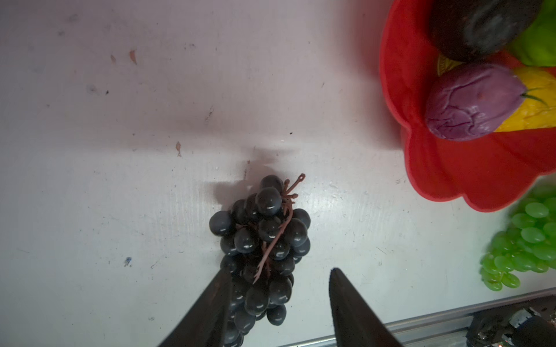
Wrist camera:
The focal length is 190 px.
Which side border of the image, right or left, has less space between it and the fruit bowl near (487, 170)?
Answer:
right
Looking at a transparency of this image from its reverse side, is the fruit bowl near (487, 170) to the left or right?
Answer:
left
